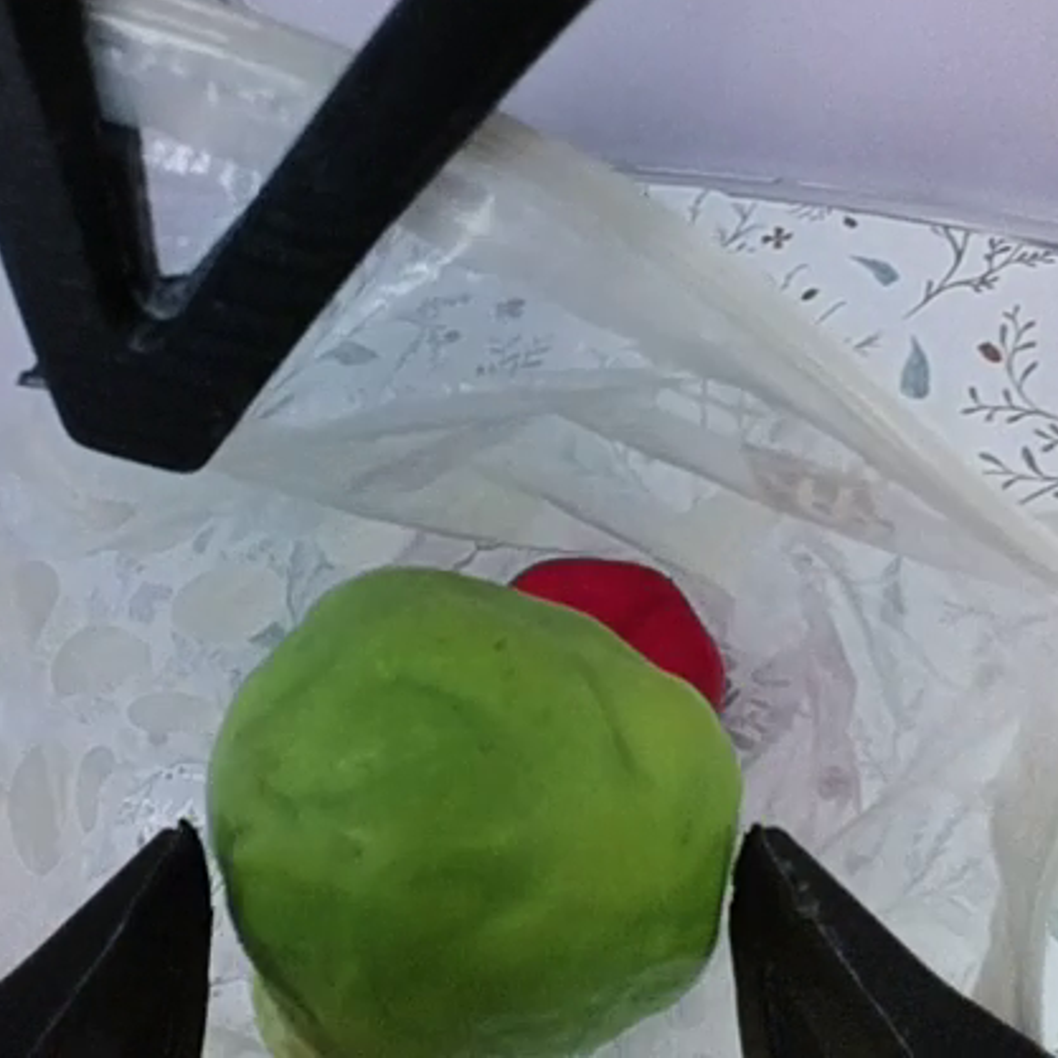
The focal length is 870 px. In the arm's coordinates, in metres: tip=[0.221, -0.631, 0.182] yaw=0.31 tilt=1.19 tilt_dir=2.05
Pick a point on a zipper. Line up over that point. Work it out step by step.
Zipper: pixel (934, 473)
Going straight down, the gripper lands at: (472, 875)
Gap right in the image ≈ 0.103 m
Gap up in the image ≈ 0.141 m
Image right, in the arm's axes = (cos(yaw), sin(yaw)) = (cos(0.31), sin(0.31)) = (0.952, 0.305)
Image up, in the arm's axes = (-sin(yaw), cos(yaw)) = (-0.305, 0.952)
Move = gap right × image right + gap up × image up = 0.103 × (0.952, 0.305) + 0.141 × (-0.305, 0.952) = (0.055, 0.166) m
New position = tip + move = (0.221, -0.631) + (0.055, 0.166) = (0.276, -0.465) m
Distance to move = √(0.055² + 0.166²) = 0.175 m
Already lined up (within 0.02 m)? 0.175 ≥ 0.02, so no
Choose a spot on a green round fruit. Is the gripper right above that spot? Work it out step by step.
Green round fruit: pixel (478, 820)
Going straight down, the gripper lands at: (472, 875)
Gap right in the image ≈ 0.009 m
Gap up in the image ≈ 0.001 m
Image right, in the arm's axes = (cos(yaw), sin(yaw)) = (cos(0.31), sin(0.31)) = (0.952, 0.305)
Image up, in the arm's axes = (-sin(yaw), cos(yaw)) = (-0.305, 0.952)
Move = gap right × image right + gap up × image up = 0.009 × (0.952, 0.305) + 0.001 × (-0.305, 0.952) = (0.008, 0.004) m
New position = tip + move = (0.221, -0.631) + (0.008, 0.004) = (0.229, -0.627) m
Distance to move = √(0.008² + 0.004²) = 0.009 m
Lined up (within 0.02 m)? 0.009 < 0.02, so yes
